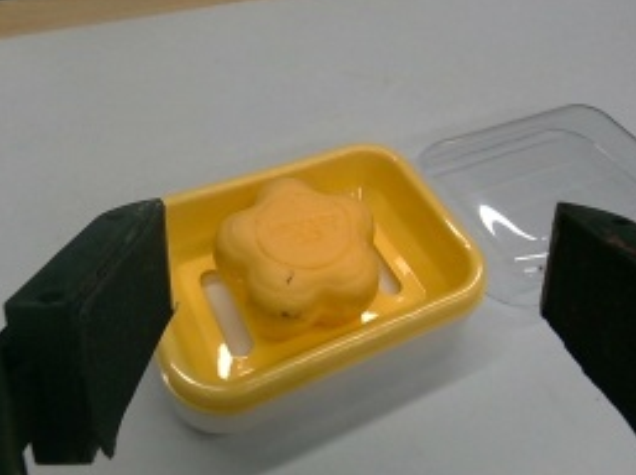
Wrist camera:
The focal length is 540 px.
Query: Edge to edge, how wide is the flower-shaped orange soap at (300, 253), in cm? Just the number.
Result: 6.1
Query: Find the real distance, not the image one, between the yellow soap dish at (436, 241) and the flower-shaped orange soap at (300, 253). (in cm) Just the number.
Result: 6.8
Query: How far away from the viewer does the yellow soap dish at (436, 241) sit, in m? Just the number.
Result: 0.230
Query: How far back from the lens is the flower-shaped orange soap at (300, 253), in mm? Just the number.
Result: 196
